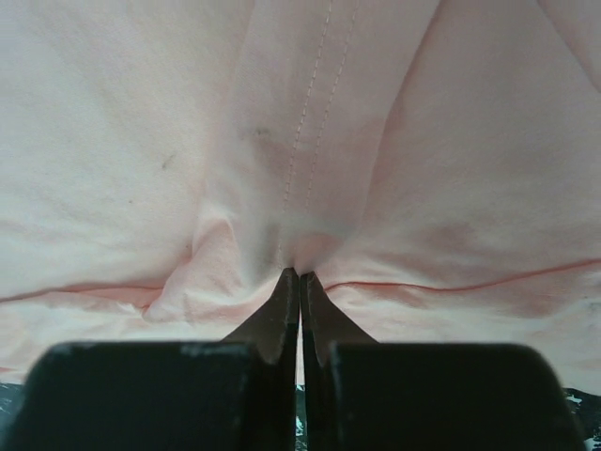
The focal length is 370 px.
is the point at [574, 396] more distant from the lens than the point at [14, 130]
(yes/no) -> Yes.
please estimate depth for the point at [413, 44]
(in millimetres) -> 99
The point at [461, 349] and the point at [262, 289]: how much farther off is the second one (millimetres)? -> 144
